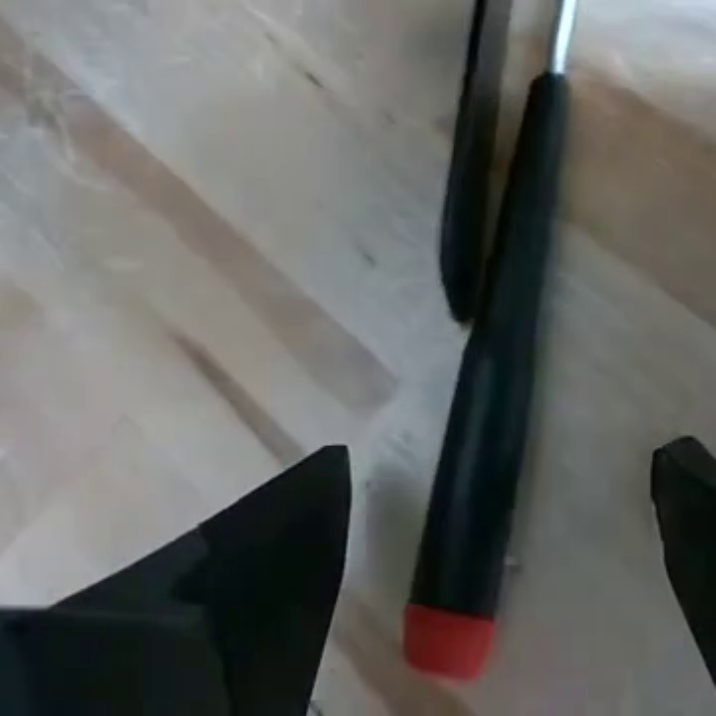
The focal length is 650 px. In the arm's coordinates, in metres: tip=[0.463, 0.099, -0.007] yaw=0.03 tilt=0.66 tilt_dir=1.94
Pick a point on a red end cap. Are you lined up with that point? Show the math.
Red end cap: pixel (446, 641)
Where the gripper would land, going straight down: (503, 471)
Offset right in the picture ≈ -0.010 m
Offset up in the picture ≈ -0.026 m
Picture right, in the arm's axes = (cos(yaw), sin(yaw)) = (cos(0.03), sin(0.03)) = (1.000, 0.030)
Picture up, in the arm's axes = (-sin(yaw), cos(yaw)) = (-0.030, 1.000)
Move = offset right × picture right + offset up × picture up = -0.010 × (1.000, 0.030) + (-0.026) × (-0.030, 1.000) = (-0.009, -0.026) m
Target = tip + move = (0.463, 0.099) + (-0.009, -0.026) = (0.454, 0.073) m
Length of the move = √((-0.009)² + (-0.026)²) = 0.028 m
Lined up (within 0.02 m)? 0.028 ≥ 0.02, so no
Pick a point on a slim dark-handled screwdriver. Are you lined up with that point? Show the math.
Slim dark-handled screwdriver: pixel (488, 398)
Where the gripper would land, going straight down: (503, 471)
Offset right in the picture ≈ -0.003 m
Offset up in the picture ≈ 0.012 m
Picture right, in the arm's axes = (cos(yaw), sin(yaw)) = (cos(0.03), sin(0.03)) = (1.000, 0.030)
Picture up, in the arm's axes = (-sin(yaw), cos(yaw)) = (-0.030, 1.000)
Move = offset right × picture right + offset up × picture up = -0.003 × (1.000, 0.030) + 0.012 × (-0.030, 1.000) = (-0.003, 0.012) m
Target = tip + move = (0.463, 0.099) + (-0.003, 0.012) = (0.460, 0.111) m
Length of the move = √((-0.003)² + 0.012²) = 0.012 m
Lined up (within 0.02 m)? 0.012 < 0.02, so yes
